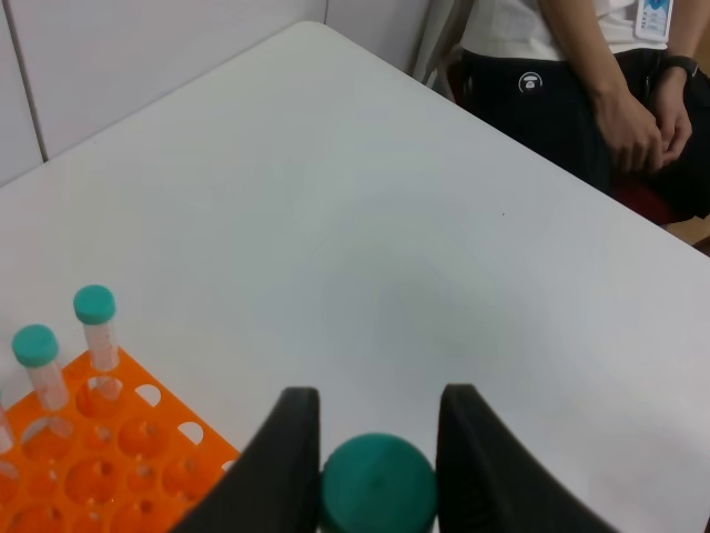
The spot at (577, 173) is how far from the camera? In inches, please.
about 40.5 in
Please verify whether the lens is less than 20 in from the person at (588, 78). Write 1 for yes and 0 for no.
0
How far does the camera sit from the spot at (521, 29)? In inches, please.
about 38.1 in
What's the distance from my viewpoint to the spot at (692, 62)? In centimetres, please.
about 102.6 cm
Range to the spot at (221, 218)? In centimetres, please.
about 55.6 cm
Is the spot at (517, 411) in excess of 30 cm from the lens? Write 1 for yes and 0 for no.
1
